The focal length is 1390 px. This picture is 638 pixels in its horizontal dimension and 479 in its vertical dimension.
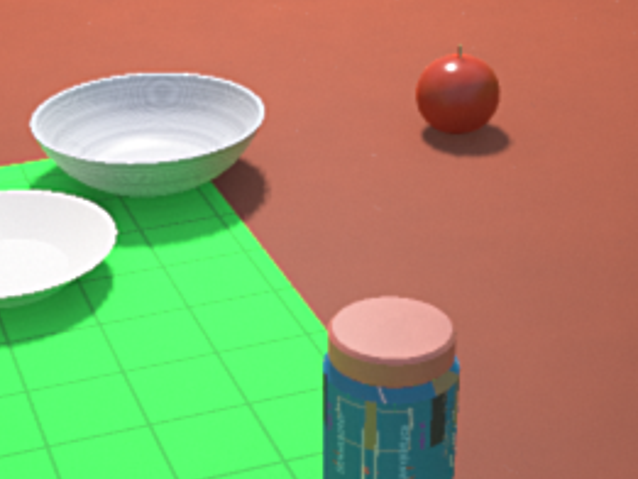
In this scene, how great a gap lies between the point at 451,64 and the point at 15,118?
0.35 metres

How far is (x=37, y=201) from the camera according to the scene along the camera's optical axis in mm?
940

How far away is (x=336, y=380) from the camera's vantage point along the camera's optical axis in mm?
604

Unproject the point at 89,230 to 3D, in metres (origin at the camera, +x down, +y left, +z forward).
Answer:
(-0.006, 0.151, 0.911)

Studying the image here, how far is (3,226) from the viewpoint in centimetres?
93.3

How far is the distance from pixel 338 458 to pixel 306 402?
146mm

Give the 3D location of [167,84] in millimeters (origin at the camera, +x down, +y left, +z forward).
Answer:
(-120, 117, 1078)

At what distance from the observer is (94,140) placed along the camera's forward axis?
3.447 feet

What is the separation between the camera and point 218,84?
106.4 centimetres

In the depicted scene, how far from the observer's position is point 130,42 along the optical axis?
128.4 cm

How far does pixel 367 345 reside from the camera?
0.59 metres

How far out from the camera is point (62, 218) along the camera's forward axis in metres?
0.93

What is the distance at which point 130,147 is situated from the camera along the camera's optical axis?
41.67 inches

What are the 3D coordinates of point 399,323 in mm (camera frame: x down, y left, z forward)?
(37, -35, 611)
